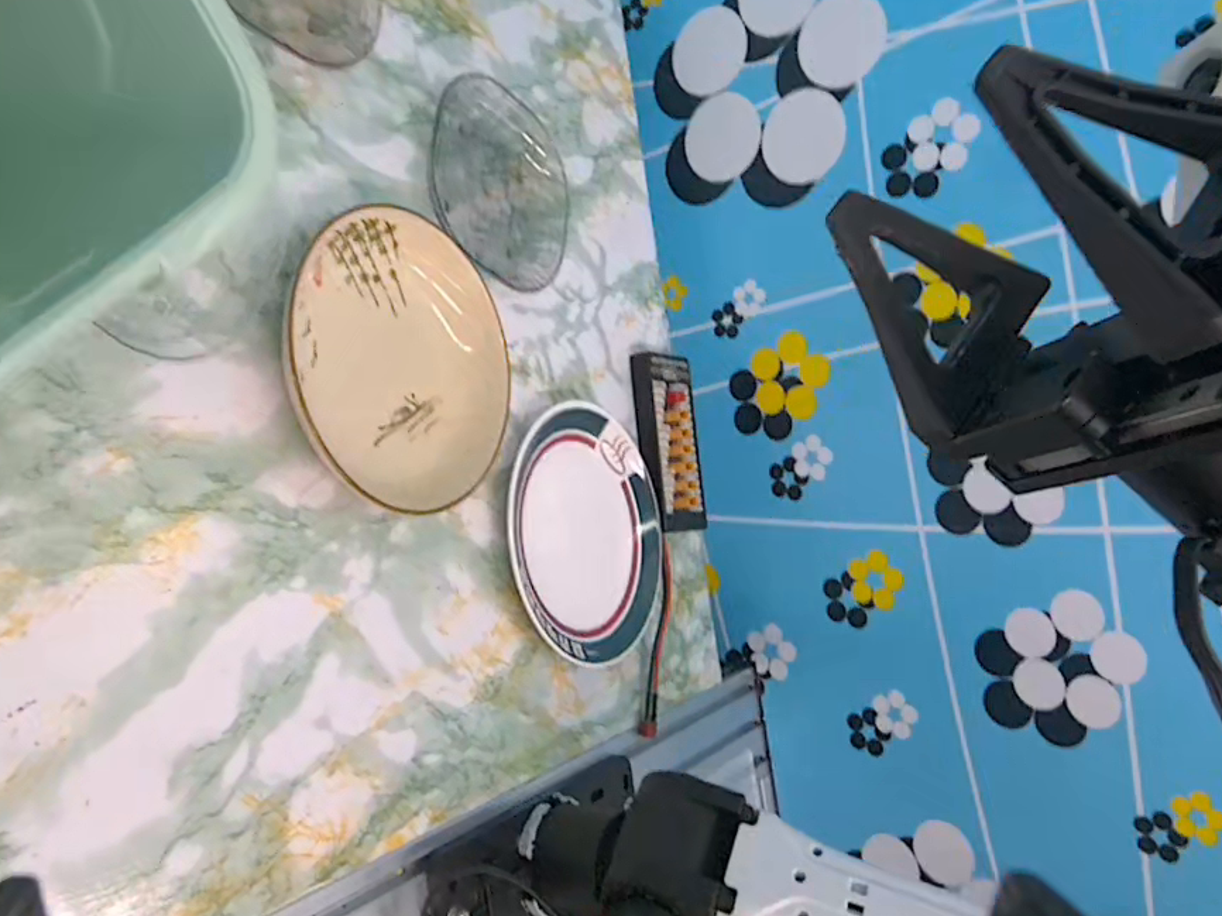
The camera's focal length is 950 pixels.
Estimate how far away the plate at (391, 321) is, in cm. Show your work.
True size ≈ 18.1 cm
Opposite edges: (397, 208), (397, 511)
Apparent size = 511 - 208 = 303 px
Depth = focal length × true size / apparent size = 950 × 18.1 / 303 = 56.7 cm
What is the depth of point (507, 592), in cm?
66.5
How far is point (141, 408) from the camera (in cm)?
47.9
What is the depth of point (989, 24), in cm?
74.1
